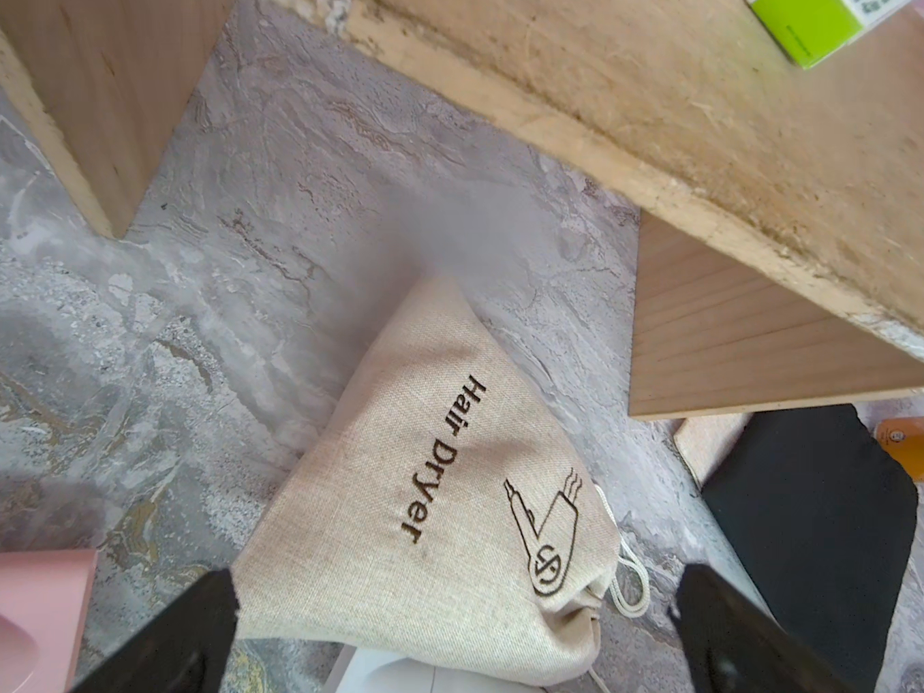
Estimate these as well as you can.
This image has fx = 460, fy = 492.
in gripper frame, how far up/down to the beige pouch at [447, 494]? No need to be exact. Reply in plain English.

The gripper should go 8 cm down.

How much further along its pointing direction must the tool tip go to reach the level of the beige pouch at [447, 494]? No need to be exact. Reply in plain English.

10 cm ahead.

